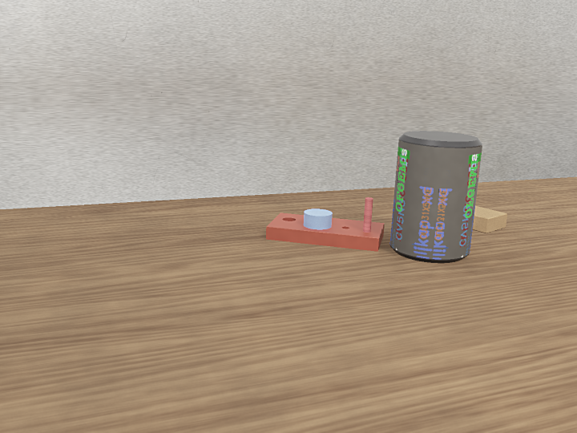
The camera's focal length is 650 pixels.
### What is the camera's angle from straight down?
~75 deg

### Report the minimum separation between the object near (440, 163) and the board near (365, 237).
~0.010 m

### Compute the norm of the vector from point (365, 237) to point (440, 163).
~0.102 m

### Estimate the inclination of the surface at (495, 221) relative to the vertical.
~1 deg

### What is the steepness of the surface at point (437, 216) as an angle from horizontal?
~90 deg

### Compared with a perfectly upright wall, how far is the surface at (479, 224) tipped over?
~0 deg

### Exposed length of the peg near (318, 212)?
~0.013 m

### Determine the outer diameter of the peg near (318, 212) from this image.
~0.028 m

